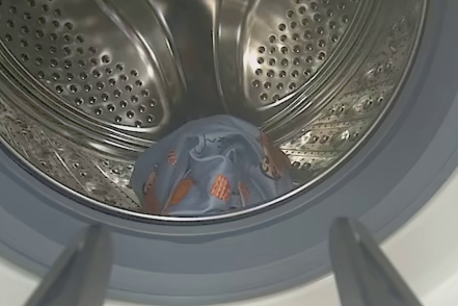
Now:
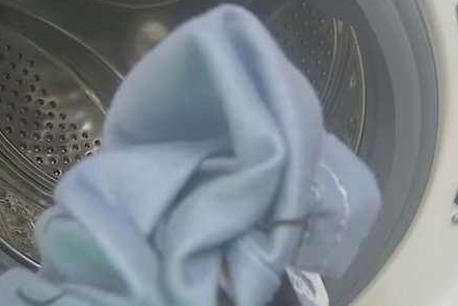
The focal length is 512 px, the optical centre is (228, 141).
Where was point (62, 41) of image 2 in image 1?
out of view
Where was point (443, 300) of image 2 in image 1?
out of view
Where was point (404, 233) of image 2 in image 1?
out of view
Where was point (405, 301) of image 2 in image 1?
out of view
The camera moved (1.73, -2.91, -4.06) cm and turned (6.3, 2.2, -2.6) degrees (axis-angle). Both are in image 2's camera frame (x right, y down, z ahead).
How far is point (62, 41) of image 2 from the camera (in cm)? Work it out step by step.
In image 1: out of view, so can't triangulate
Depth ~ 58.1 cm
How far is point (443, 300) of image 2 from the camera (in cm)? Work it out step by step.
In image 1: out of view, so can't triangulate
Depth ~ 36.2 cm
